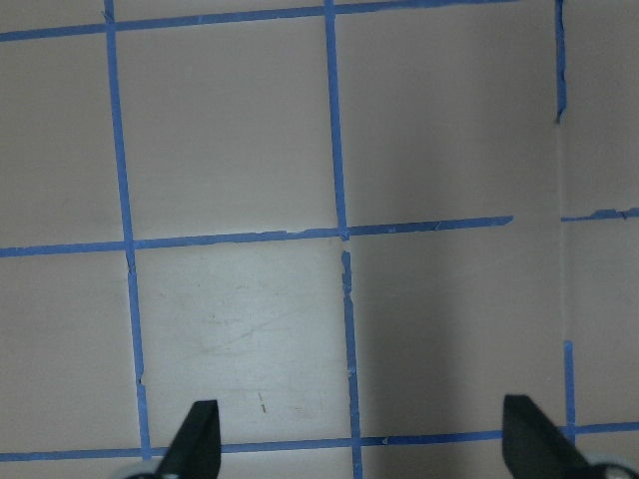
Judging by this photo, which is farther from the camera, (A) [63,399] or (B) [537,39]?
(A) [63,399]

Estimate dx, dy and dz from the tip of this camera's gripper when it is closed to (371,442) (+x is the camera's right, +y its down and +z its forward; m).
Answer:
(0.044, 0.171, 0.365)

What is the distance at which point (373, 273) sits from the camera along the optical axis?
514 millimetres

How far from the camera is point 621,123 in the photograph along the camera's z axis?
1.630 ft

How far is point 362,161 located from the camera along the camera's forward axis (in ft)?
1.664

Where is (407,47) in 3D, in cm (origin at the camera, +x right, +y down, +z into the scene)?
(9.2, -20.9, 49.8)

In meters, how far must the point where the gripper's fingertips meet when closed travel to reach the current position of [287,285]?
0.361

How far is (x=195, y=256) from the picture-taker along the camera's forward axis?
1.701 feet

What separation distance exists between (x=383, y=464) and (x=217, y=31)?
51.7cm

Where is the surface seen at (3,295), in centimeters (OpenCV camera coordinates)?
(-36.4, 6.2, 52.6)

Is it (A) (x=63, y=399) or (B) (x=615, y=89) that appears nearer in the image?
(B) (x=615, y=89)

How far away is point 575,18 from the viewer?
492mm

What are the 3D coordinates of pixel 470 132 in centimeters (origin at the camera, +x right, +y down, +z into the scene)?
(16.1, -11.9, 50.2)

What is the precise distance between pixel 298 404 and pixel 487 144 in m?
0.358

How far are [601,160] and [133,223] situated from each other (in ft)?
1.700

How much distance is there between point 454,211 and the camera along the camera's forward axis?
508mm

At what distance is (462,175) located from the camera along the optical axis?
50.5cm

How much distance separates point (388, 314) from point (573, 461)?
40.8 centimetres

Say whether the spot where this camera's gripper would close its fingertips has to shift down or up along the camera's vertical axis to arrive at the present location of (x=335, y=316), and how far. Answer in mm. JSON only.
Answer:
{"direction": "down", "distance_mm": 27}

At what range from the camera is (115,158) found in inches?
20.24

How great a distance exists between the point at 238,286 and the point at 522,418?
0.417m

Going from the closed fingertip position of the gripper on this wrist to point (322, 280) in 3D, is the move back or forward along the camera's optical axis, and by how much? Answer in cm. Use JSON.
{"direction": "forward", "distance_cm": 35.6}

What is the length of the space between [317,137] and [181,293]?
0.232 meters

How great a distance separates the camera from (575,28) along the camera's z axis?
0.492 metres
